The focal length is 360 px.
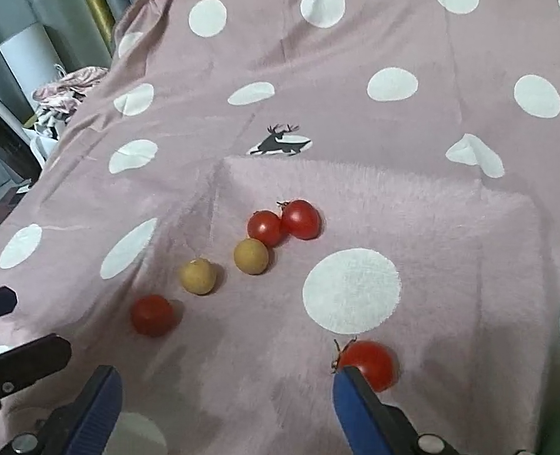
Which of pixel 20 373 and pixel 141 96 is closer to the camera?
pixel 20 373

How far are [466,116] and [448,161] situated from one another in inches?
4.87

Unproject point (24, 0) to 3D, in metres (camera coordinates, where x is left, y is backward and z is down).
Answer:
(0.824, -0.831, -0.844)

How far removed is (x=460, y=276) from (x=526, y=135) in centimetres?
23.6

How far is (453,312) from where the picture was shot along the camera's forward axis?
201mm

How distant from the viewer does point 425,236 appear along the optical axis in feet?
0.825

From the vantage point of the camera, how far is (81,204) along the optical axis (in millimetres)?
386

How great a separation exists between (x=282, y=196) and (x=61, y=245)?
0.241 meters

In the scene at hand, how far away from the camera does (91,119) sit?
527 millimetres

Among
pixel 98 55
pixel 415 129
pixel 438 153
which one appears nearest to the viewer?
pixel 438 153

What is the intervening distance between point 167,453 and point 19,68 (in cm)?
118.9

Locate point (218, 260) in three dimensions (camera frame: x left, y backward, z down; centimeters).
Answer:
(4.8, -28.0, 2.6)

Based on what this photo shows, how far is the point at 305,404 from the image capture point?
0.188 m

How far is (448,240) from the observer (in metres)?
0.242

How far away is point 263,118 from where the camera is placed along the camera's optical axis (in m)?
0.437

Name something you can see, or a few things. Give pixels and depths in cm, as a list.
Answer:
- lone tomato [371,363]: 17.7 cm

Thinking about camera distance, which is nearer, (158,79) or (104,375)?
(104,375)

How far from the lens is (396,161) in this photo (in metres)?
0.312
